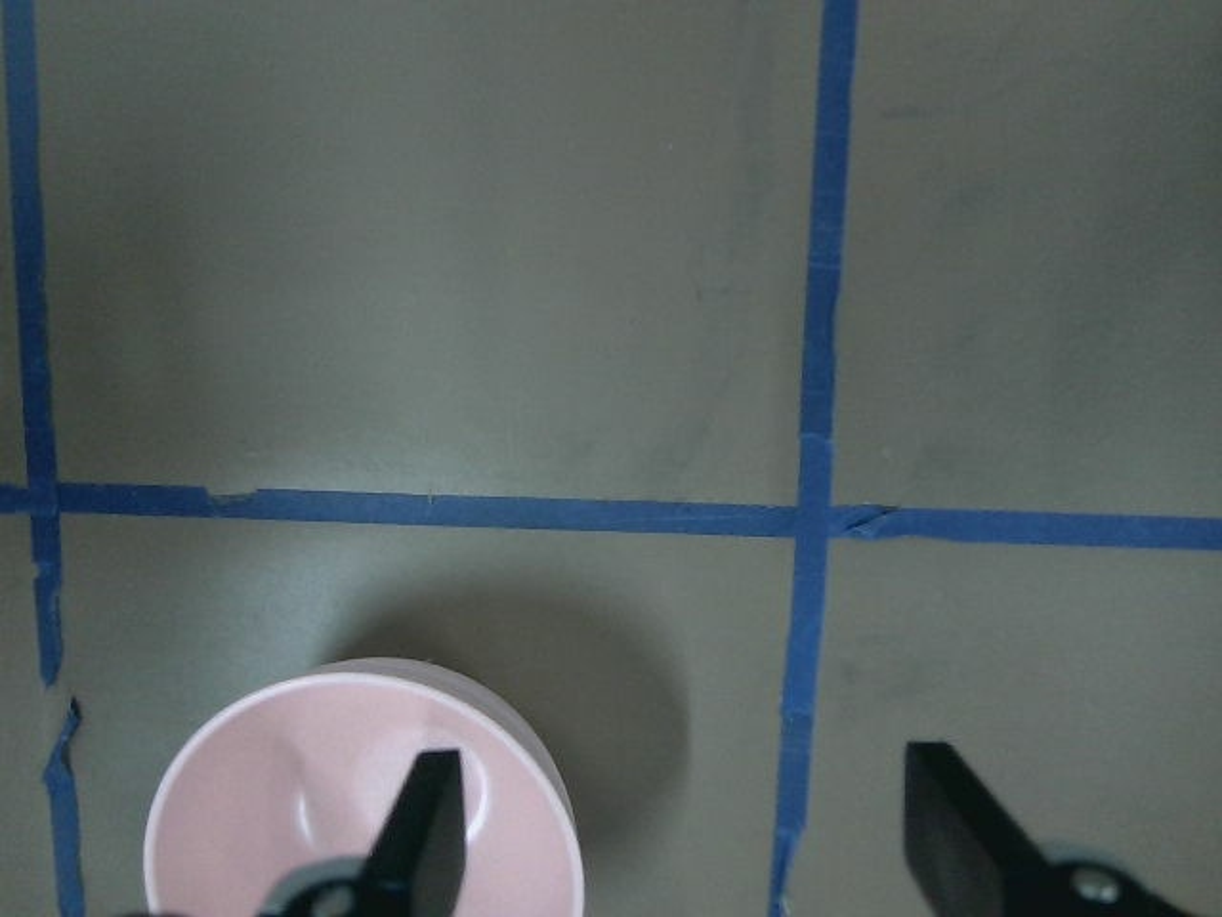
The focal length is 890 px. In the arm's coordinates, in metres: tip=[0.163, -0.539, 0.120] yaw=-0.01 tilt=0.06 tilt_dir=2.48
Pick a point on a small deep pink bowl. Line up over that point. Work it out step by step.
Small deep pink bowl: at (287, 784)
Going straight down, the gripper lands at: (674, 620)
Offset right in the picture ≈ -0.124 m
Offset up in the picture ≈ -0.050 m
Picture right, in the arm's axes = (cos(yaw), sin(yaw)) = (cos(-0.01), sin(-0.01)) = (1.000, -0.010)
Picture up, in the arm's axes = (-sin(yaw), cos(yaw)) = (0.010, 1.000)
Move = offset right * picture right + offset up * picture up = -0.124 * (1.000, -0.010) + (-0.050) * (0.010, 1.000) = (-0.124, -0.049) m
Target = tip + move = (0.163, -0.539) + (-0.124, -0.049) = (0.039, -0.588) m
Length of the move = sqrt((-0.124)^2 + (-0.049)^2) = 0.133 m
Lined up before moving (within 0.02 m)? 0.133 >= 0.02, so no
